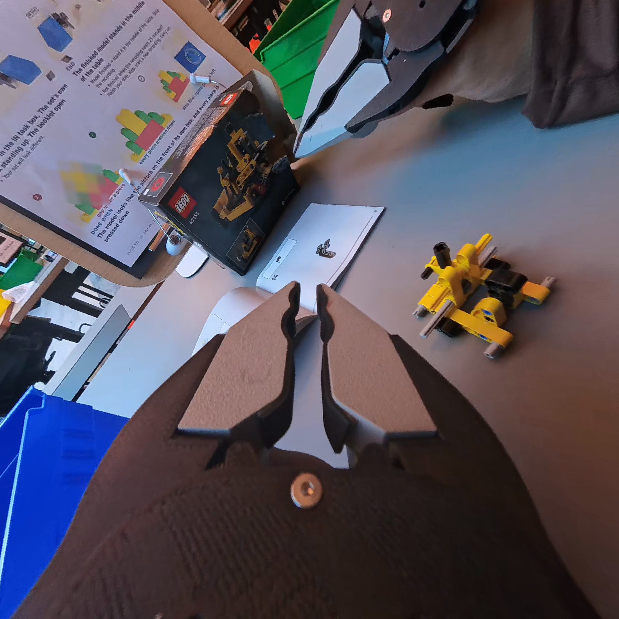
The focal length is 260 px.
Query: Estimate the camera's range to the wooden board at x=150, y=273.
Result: 11.9 inches
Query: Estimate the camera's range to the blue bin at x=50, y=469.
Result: 7.2 inches
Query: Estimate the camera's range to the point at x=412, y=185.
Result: 9.5 inches
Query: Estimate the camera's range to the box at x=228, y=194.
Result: 10.7 inches
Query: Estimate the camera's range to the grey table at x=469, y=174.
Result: 8.4 inches
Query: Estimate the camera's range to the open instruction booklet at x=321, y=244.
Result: 10.5 inches
